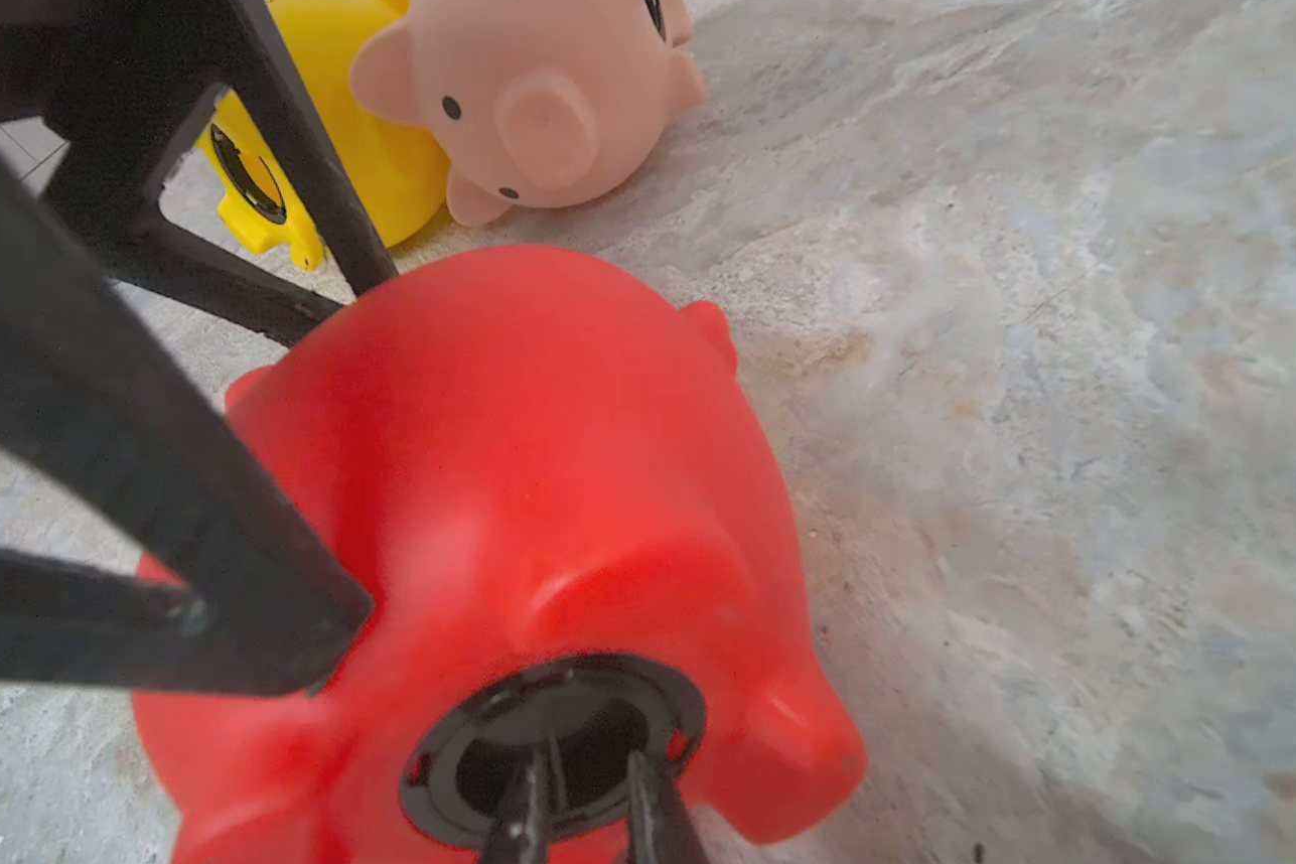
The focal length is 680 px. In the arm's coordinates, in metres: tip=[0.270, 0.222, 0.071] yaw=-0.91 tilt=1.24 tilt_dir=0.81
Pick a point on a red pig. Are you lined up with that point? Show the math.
Red pig: pixel (519, 473)
Spot straight below the gripper: (590, 790)
Error right in the image: about 0.005 m, ignoring height (the point only appears left of the landing spot because of the viewpoint)
Error up in the image: about 0.024 m
Image right, in the arm's axes = (cos(yaw), sin(yaw)) = (cos(-0.91), sin(-0.91)) = (0.614, -0.790)
Image up, in the arm's axes = (-sin(yaw), cos(yaw)) = (0.790, 0.614)
Move = error right * image right + error up * image up = 0.005 * (0.614, -0.790) + 0.024 * (0.790, 0.614) = (0.022, 0.011) m
New position = tip + move = (0.270, 0.222) + (0.022, 0.011) = (0.292, 0.233) m
Length of the move = sqrt(0.022^2 + 0.011^2) = 0.025 m
Lined up (within 0.02 m)? 0.025 >= 0.02, so no
